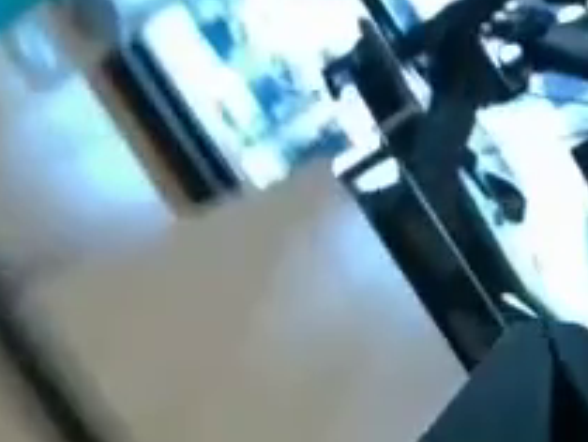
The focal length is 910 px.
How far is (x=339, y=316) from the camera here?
0.392 m

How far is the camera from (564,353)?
0.091 m

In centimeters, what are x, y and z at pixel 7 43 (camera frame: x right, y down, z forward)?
(-17.9, -11.4, 61.8)

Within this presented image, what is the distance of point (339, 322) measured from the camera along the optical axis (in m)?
0.390

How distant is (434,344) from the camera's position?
485 millimetres

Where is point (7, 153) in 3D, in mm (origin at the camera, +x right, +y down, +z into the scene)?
(-155, -38, 538)

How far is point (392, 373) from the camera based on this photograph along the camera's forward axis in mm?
407

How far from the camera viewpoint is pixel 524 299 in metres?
1.065

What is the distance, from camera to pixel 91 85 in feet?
2.283

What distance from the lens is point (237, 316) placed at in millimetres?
312

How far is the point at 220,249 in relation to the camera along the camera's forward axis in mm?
332

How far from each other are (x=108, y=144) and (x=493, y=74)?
417 mm

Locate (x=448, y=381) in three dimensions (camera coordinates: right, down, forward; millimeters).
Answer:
(82, 84, 475)
